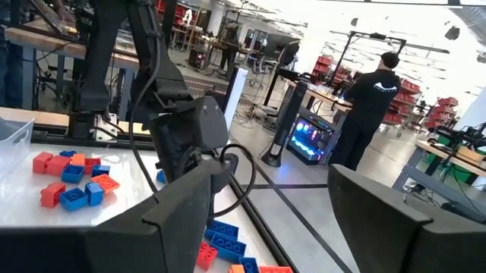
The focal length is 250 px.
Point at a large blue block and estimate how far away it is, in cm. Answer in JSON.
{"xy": [230, 247], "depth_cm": 44.9}
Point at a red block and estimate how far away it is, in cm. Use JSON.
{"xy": [51, 192], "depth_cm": 41.9}
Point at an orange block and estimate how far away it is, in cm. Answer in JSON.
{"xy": [108, 184], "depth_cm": 49.3}
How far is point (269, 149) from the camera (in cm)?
301.9
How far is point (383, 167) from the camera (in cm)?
384.3
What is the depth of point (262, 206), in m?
2.163
